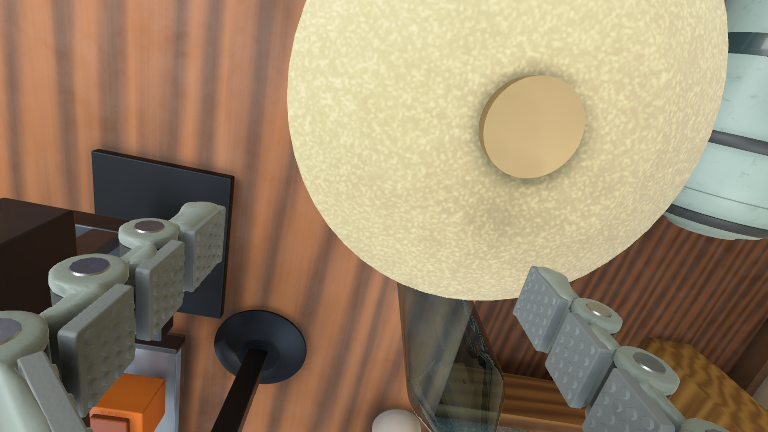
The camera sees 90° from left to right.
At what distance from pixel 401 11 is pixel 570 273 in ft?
0.526

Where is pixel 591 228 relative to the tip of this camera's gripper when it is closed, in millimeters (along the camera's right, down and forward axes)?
(100, -12, 33)

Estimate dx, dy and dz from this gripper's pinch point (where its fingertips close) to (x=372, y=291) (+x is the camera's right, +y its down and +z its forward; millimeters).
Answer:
(-12, 74, 318)

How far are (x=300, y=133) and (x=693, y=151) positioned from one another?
0.192 metres

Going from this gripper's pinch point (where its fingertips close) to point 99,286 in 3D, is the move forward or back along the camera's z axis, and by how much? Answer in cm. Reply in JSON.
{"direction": "back", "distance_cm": 6.3}

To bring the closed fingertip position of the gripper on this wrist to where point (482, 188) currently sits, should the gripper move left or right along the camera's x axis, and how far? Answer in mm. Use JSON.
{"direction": "right", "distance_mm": 45}

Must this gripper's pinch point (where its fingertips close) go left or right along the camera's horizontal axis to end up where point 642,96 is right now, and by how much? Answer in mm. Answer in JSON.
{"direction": "right", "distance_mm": 107}

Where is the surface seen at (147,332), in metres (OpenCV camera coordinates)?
(-0.062, 0.031, 0.101)

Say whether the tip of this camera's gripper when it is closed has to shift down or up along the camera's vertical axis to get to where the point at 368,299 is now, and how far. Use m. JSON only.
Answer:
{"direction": "down", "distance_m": 0.084}

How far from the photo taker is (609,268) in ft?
4.374

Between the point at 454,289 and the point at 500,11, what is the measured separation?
13.8 cm

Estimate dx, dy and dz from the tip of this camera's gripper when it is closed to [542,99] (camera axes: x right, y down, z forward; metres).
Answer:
(0.063, -0.062, -0.001)

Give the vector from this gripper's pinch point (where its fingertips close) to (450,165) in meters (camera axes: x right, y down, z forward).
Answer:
(0.031, -0.039, 0.017)

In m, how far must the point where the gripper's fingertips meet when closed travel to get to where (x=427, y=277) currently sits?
0.069

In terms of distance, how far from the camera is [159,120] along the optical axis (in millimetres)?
389

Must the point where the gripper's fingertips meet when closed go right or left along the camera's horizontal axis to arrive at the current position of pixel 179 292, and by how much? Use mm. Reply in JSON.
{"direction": "left", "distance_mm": 58}

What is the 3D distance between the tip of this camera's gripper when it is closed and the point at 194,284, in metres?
0.064

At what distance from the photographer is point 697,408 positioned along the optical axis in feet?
3.949

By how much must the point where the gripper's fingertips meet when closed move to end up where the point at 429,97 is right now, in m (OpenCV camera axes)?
(0.021, -0.065, 0.006)

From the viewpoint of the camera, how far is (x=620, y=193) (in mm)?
171
